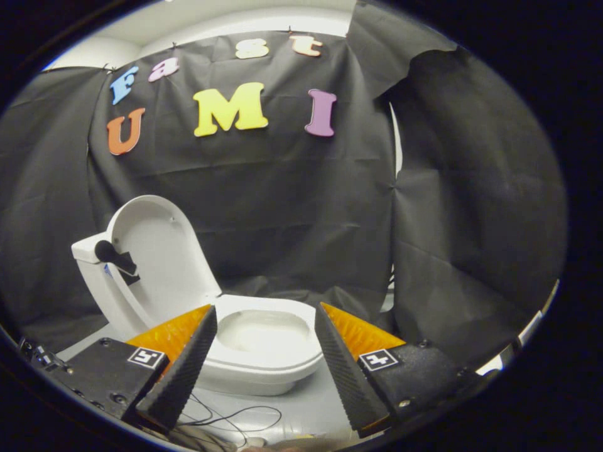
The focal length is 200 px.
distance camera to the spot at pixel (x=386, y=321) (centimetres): 97.9
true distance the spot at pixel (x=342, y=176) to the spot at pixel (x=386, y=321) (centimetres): 98.0
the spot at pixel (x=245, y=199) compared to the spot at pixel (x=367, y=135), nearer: spot at pixel (x=367, y=135)
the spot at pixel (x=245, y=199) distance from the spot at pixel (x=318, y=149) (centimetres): 50.9
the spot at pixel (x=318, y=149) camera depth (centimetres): 101.3
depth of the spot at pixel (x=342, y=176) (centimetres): 105.6
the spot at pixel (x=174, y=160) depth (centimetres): 91.9
